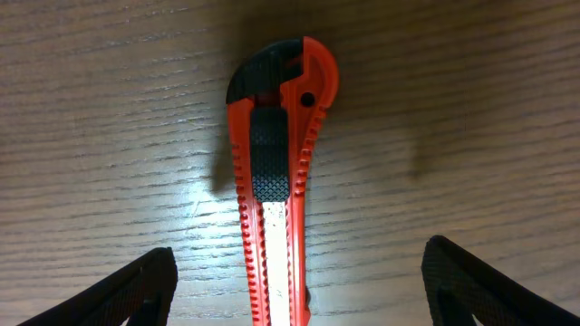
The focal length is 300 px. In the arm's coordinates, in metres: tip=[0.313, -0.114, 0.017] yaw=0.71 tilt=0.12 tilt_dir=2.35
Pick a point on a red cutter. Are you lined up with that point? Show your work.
Red cutter: at (283, 87)
Where the gripper would land: (287, 234)
Offset right in the picture ~ -0.002 m
Offset up in the picture ~ 0.056 m
Picture right, in the arm's axes = (cos(yaw), sin(yaw)) = (cos(0.71), sin(0.71)) = (0.758, 0.652)
Picture up, in the arm's axes = (-sin(yaw), cos(yaw)) = (-0.652, 0.758)
Move = offset right * picture right + offset up * picture up = -0.002 * (0.758, 0.652) + 0.056 * (-0.652, 0.758) = (-0.038, 0.041) m
Goal = tip + move = (0.313, -0.114) + (-0.038, 0.041) = (0.275, -0.073) m
Distance to move = sqrt((-0.038)**2 + 0.041**2) = 0.056 m
Lined up (within 0.02 m)? 0.056 >= 0.02, so no
